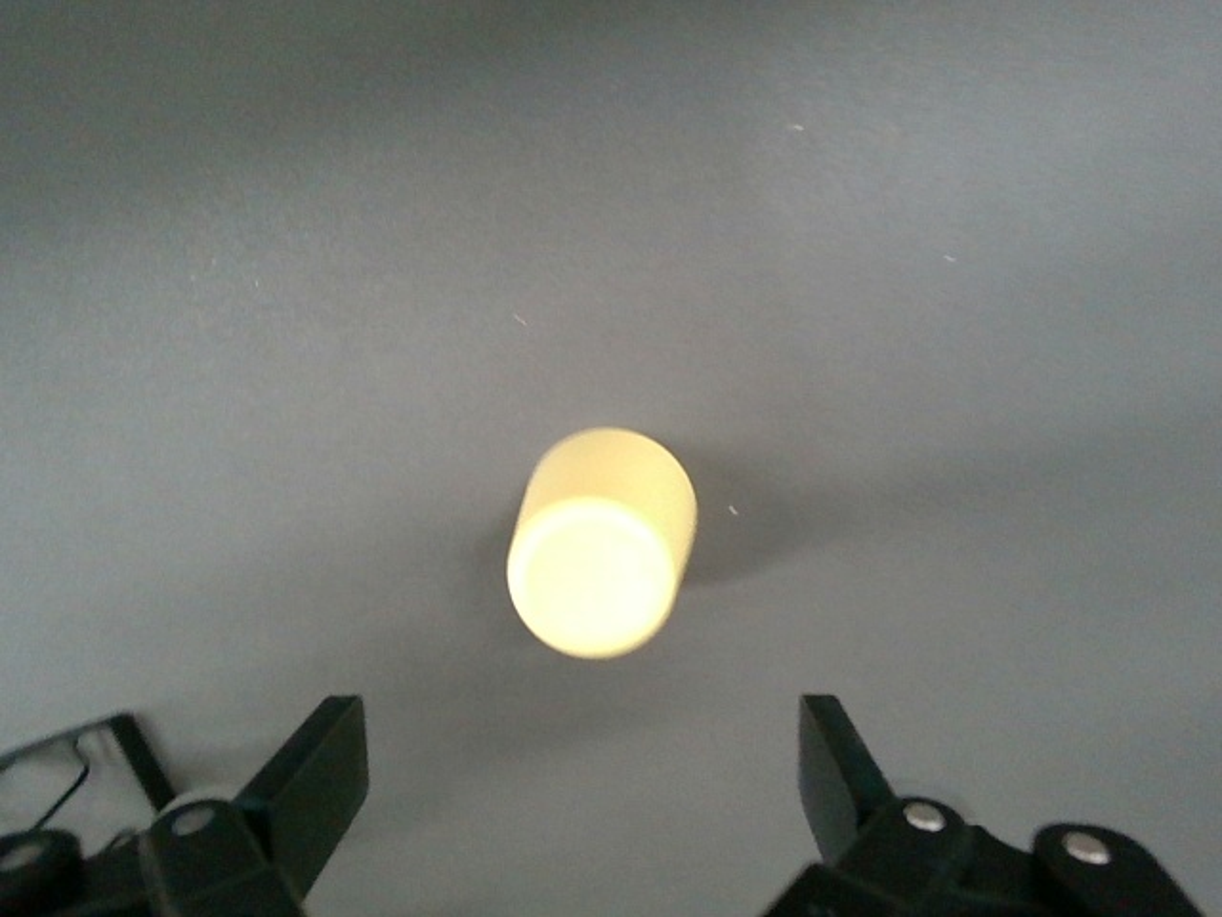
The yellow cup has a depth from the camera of 24.3 centimetres.
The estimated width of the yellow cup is 6.0 centimetres.
